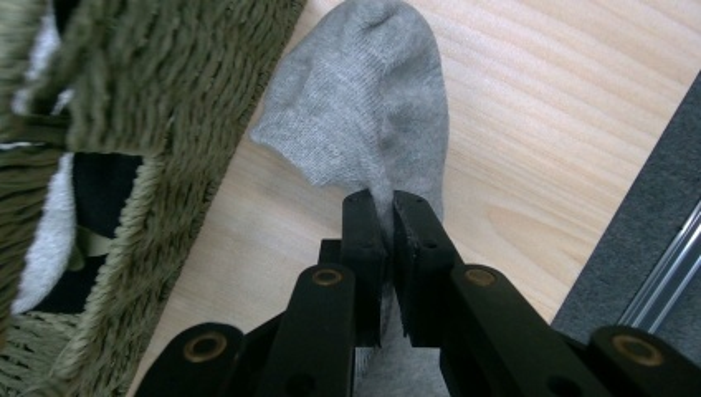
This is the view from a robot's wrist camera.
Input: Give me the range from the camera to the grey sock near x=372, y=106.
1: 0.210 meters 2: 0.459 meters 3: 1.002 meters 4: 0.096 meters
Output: 4
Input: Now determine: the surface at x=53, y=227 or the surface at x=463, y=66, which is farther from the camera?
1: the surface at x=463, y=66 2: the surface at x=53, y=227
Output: 1
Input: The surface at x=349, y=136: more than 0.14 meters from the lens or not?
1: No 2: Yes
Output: 1
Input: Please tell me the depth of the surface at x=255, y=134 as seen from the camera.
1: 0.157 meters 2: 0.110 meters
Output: 2
